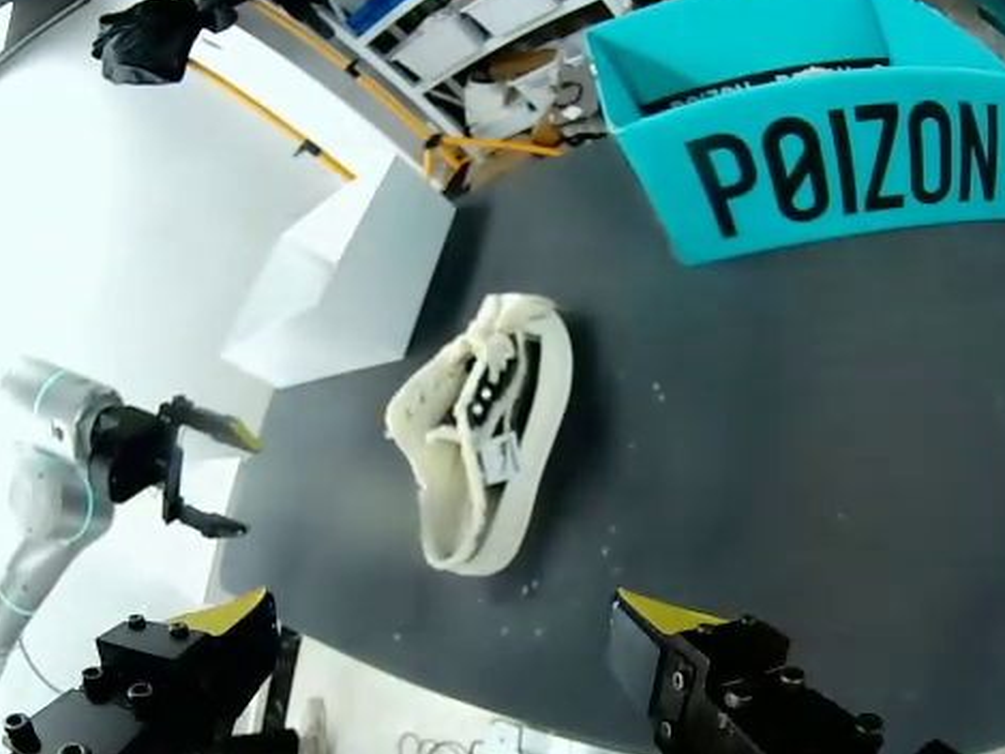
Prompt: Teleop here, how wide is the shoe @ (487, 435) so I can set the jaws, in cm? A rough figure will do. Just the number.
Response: 14

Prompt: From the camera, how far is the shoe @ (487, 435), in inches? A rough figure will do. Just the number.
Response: 13

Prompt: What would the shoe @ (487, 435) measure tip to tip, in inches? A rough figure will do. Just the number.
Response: 9

